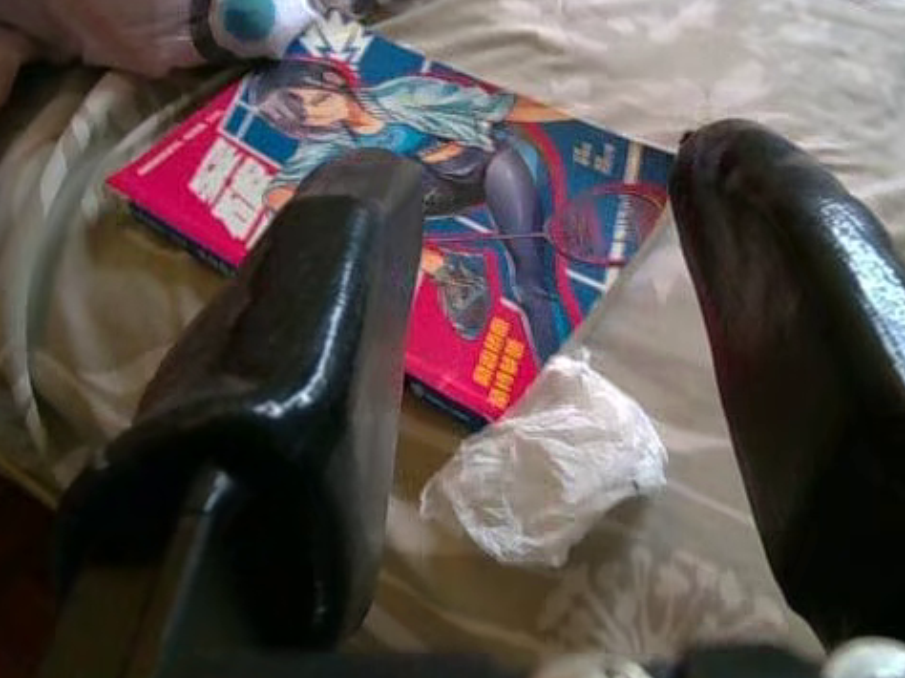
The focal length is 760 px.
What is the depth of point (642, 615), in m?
0.253
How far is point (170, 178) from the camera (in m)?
0.340
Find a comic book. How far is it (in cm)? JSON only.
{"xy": [541, 199], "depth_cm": 33.7}
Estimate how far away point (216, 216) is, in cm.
32.8
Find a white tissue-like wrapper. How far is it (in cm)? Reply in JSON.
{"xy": [529, 484], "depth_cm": 25.3}
